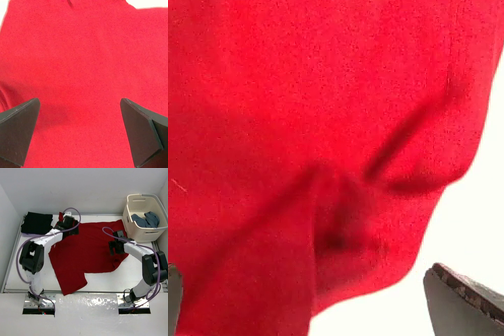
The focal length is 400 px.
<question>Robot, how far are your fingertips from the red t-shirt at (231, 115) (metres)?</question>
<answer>0.075 metres</answer>
